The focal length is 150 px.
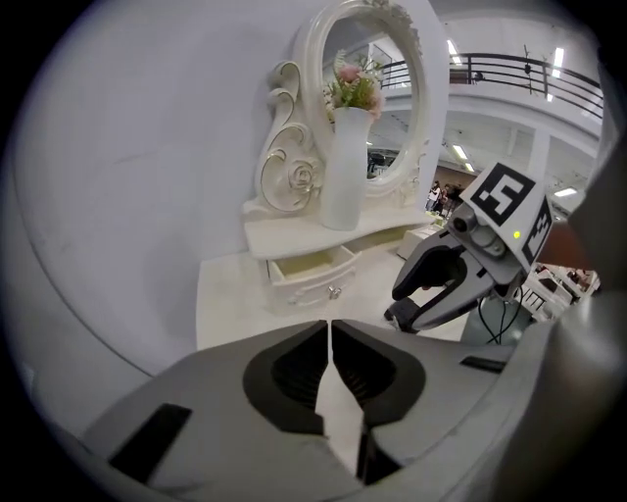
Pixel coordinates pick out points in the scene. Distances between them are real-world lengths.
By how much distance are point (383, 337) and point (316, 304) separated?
0.564ft

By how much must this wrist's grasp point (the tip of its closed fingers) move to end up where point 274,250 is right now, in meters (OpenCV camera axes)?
(-0.081, -0.047, 0.116)

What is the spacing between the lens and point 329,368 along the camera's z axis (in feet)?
0.537

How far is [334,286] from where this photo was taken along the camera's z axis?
0.241 metres

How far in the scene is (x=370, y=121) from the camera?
0.222 meters

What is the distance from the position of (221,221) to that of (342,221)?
0.264 metres

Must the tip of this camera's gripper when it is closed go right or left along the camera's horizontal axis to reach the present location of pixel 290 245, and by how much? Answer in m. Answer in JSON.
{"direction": "left", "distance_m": 0.059}

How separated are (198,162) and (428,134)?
793mm

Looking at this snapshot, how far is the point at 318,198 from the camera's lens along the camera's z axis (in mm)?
346

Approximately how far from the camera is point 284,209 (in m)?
0.320

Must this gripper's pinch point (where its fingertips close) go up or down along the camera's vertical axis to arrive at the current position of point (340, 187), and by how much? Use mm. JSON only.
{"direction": "up", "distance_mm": 167}

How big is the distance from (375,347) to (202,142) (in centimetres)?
36.9

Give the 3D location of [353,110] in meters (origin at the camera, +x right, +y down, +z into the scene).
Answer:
(0.055, -0.236, 0.199)

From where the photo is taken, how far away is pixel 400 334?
0.242ft

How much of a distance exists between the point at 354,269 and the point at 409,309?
0.124 m

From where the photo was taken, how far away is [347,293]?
281mm

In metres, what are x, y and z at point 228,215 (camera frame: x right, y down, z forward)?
(-0.203, -0.069, 0.291)

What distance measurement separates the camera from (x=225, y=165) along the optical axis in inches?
9.40

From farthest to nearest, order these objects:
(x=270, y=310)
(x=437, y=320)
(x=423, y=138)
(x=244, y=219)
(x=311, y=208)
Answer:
(x=423, y=138), (x=311, y=208), (x=244, y=219), (x=270, y=310), (x=437, y=320)

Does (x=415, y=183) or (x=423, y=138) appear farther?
(x=415, y=183)

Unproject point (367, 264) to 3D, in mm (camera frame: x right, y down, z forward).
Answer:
(121, 46, 373)

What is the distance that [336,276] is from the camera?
0.236m

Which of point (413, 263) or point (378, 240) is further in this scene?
point (378, 240)

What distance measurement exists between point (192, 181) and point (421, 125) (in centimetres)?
76.5

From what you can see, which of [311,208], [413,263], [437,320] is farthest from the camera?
[311,208]

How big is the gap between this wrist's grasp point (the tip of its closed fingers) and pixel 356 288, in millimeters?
200

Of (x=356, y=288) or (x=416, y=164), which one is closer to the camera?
(x=356, y=288)
